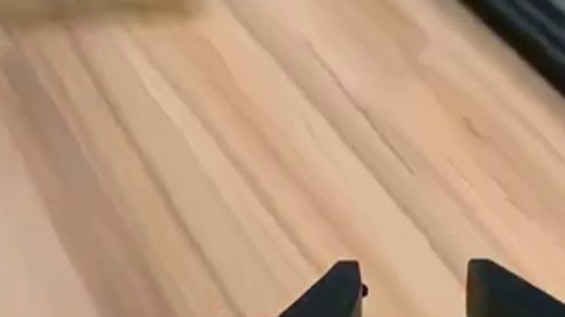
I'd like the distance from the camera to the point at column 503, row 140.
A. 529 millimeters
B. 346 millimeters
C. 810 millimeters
B

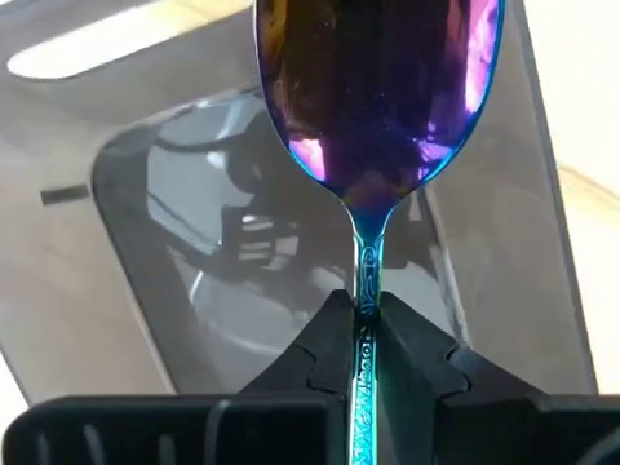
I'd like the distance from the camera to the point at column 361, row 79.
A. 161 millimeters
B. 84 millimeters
B

